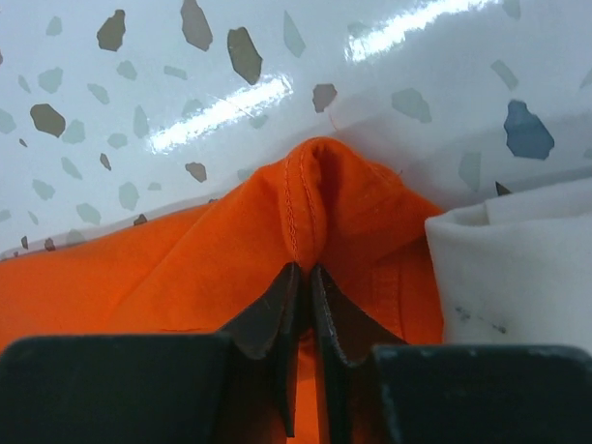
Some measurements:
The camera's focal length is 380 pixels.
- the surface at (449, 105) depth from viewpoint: 13 cm
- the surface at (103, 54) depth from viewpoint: 17 cm
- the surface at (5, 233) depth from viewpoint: 24 cm
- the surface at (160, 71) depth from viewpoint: 16 cm
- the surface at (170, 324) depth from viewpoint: 18 cm
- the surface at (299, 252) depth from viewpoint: 14 cm
